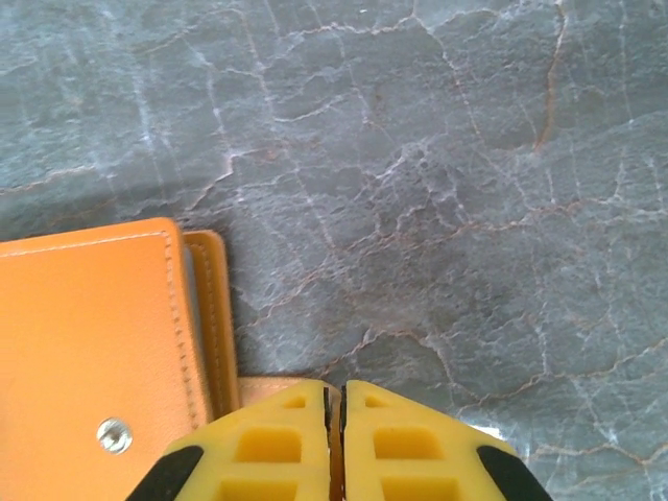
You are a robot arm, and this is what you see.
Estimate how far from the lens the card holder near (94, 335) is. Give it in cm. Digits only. 10.3
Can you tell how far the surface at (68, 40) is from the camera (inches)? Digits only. 4.5
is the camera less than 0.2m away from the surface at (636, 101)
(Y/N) Y
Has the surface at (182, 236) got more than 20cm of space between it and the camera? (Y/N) N
